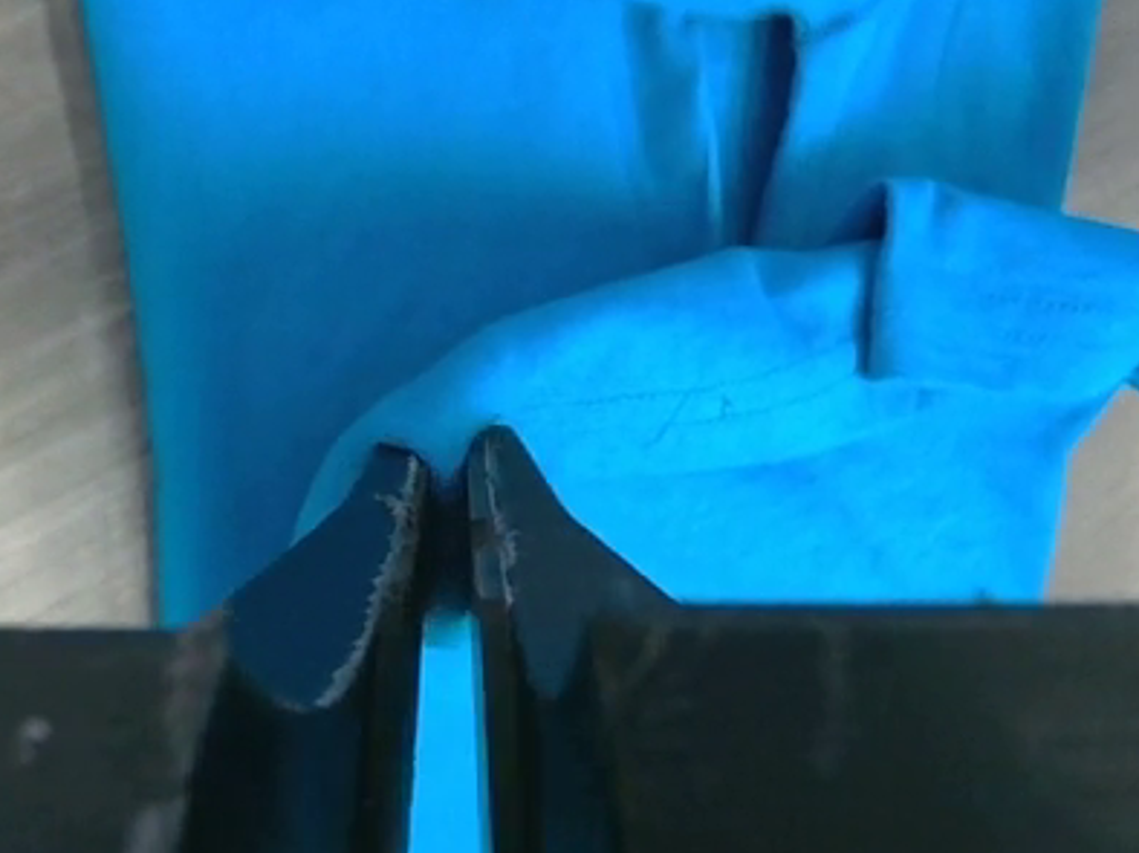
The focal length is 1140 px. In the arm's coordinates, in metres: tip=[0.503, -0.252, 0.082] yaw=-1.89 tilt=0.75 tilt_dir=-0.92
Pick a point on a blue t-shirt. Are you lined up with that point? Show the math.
Blue t-shirt: pixel (391, 125)
Where the gripper would land if lowered straight down: (416, 414)
Offset right in the picture ~ 0.015 m, after correcting for the viewing angle (in raw pixels, the point is left of the landing spot)
Offset up in the picture ~ 0.035 m
Picture right, in the arm's axes = (cos(yaw), sin(yaw)) = (cos(-1.89), sin(-1.89)) = (-0.314, -0.949)
Picture up, in the arm's axes = (-sin(yaw), cos(yaw)) = (0.949, -0.314)
Move = offset right * picture right + offset up * picture up = 0.015 * (-0.314, -0.949) + 0.035 * (0.949, -0.314) = (0.029, -0.025) m
Target = tip + move = (0.503, -0.252) + (0.029, -0.025) = (0.532, -0.277) m
Distance to move = sqrt(0.029**2 + (-0.025)**2) = 0.038 m
Lined up (within 0.02 m)? 0.038 >= 0.02, so no
